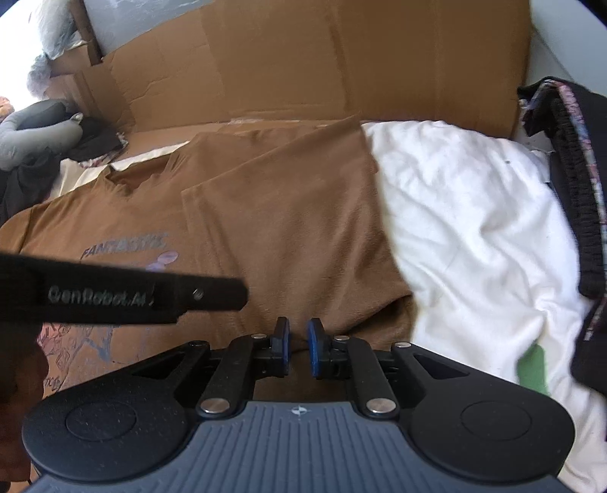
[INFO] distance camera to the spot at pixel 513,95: 22.3 centimeters
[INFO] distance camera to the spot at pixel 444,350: 15.2 centimeters
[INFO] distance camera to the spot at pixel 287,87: 36.3 centimeters
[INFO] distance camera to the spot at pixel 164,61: 38.5 centimeters
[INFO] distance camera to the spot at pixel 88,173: 41.7 centimeters
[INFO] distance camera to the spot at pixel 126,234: 25.9 centimeters
